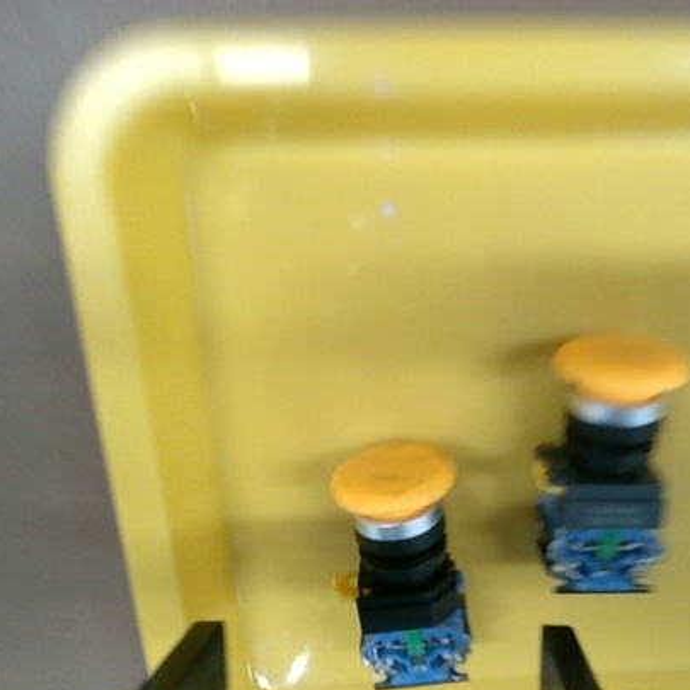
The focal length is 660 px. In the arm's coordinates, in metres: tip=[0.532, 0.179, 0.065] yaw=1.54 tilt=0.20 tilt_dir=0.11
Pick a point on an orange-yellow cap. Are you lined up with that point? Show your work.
Orange-yellow cap: pixel (392, 481)
Spot straight below the gripper: (392, 568)
Gap right in the image ≈ 0.001 m
Gap up in the image ≈ 0.027 m
Image right, in the arm's axes = (cos(yaw), sin(yaw)) = (cos(1.54), sin(1.54)) = (0.031, 1.000)
Image up, in the arm's axes = (-sin(yaw), cos(yaw)) = (-1.000, 0.031)
Move = gap right · image right + gap up · image up = 0.001 · (0.031, 1.000) + 0.027 · (-1.000, 0.031) = (-0.027, 0.002) m
New position = tip + move = (0.532, 0.179) + (-0.027, 0.002) = (0.505, 0.181) m
Distance to move = √((-0.027)² + 0.002²) = 0.027 m
Lined up (within 0.02 m)? 0.027 ≥ 0.02, so no
